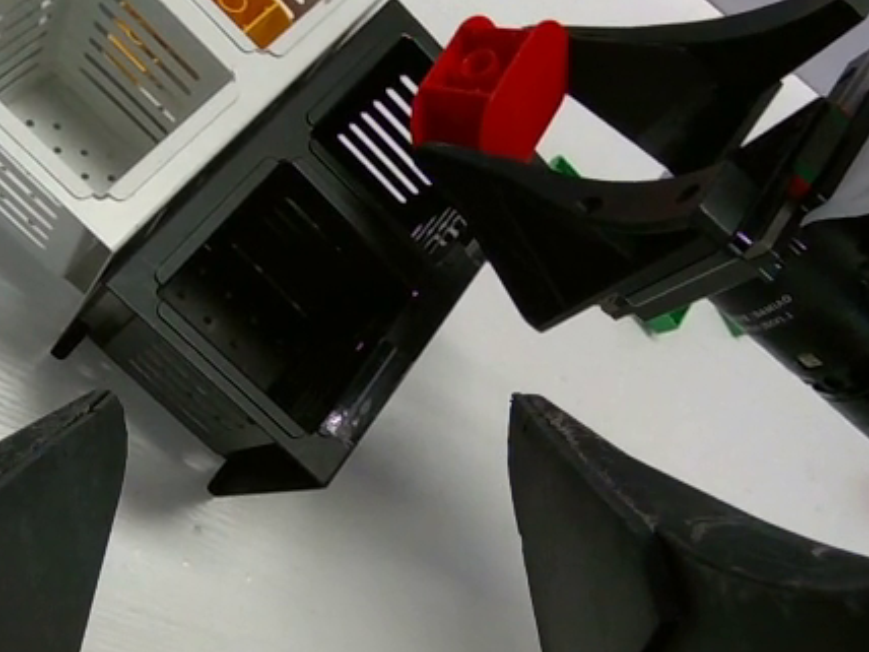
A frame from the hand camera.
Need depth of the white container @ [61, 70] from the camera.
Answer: Somewhere near 375mm.
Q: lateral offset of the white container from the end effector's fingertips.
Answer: That's 129mm to the left.
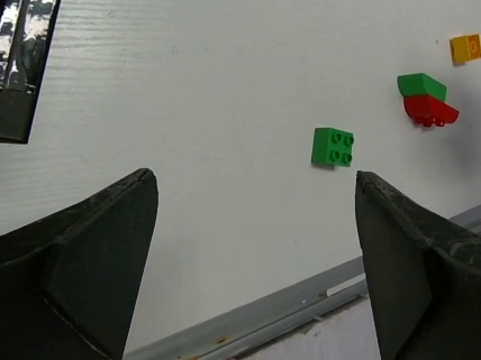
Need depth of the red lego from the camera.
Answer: Somewhere near 473mm.
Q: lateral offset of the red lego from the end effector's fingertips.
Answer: That's 173mm to the right.
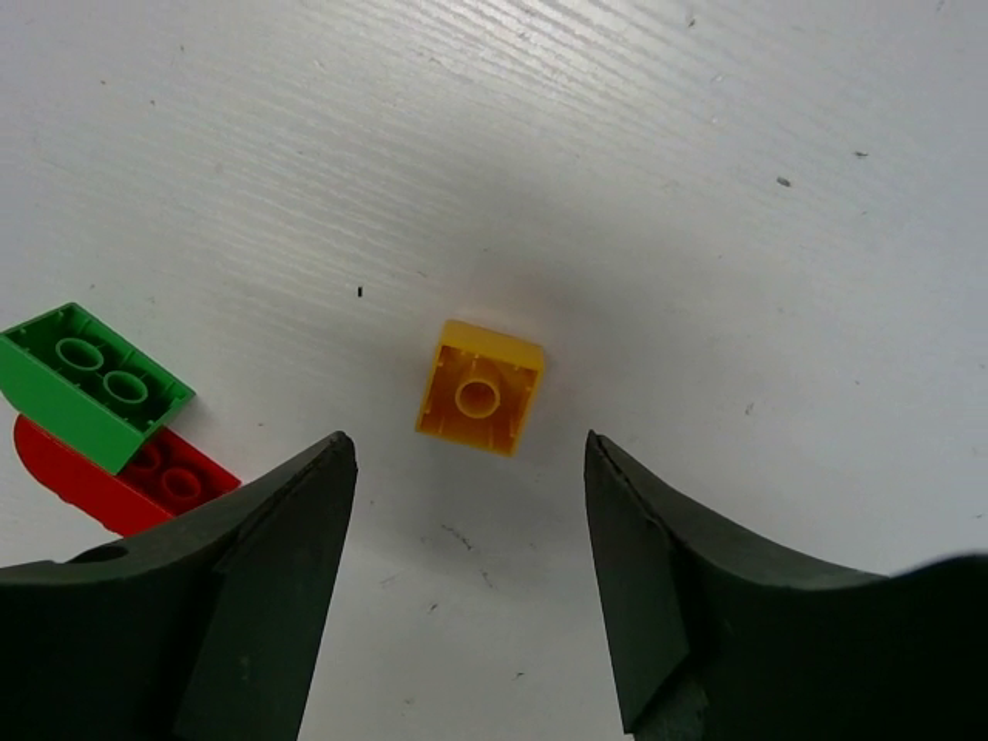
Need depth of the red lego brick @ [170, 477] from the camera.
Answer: Somewhere near 201mm.
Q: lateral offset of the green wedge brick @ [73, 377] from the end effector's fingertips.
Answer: That's 121mm to the left.
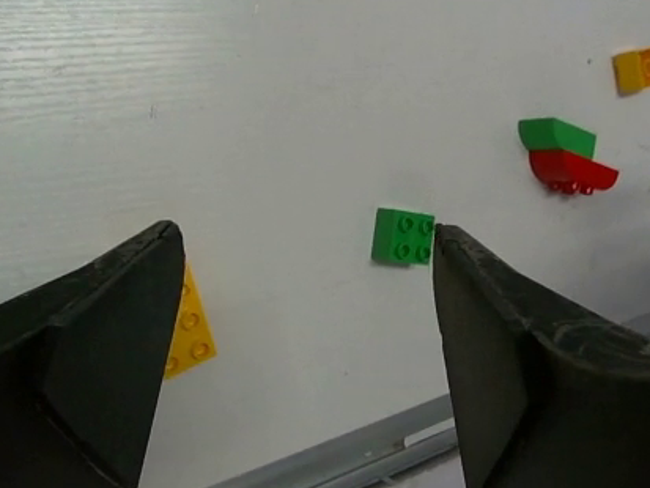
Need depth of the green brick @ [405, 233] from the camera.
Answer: Somewhere near 375mm.
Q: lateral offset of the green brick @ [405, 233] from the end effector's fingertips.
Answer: That's 51mm to the right.
